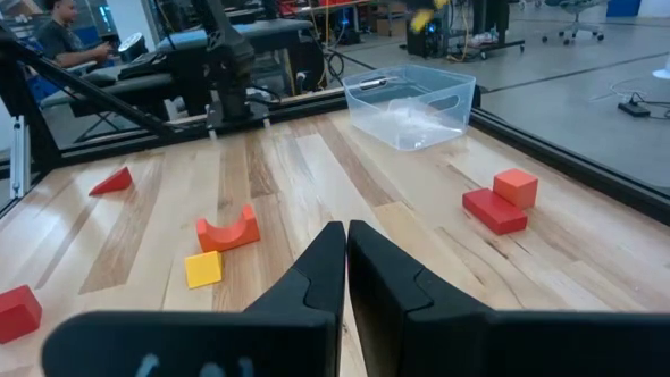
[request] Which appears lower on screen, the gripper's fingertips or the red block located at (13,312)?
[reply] The red block located at (13,312).
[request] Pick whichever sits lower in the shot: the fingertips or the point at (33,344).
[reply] The point at (33,344).
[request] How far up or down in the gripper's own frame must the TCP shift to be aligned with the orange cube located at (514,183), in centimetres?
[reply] 8.1 cm down.
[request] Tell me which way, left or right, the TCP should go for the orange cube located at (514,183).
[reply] Right.
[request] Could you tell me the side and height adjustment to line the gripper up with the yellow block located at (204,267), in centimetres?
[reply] 11.3 cm left, 15.0 cm down.
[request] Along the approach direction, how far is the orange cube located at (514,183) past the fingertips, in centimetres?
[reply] 24.7 cm.
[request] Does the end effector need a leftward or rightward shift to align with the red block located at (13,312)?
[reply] Left.
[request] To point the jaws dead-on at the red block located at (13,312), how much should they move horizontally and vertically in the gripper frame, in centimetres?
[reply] 26.4 cm left, 16.1 cm down.
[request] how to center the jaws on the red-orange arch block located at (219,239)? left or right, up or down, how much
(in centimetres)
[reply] 10.8 cm left, 14.2 cm down.
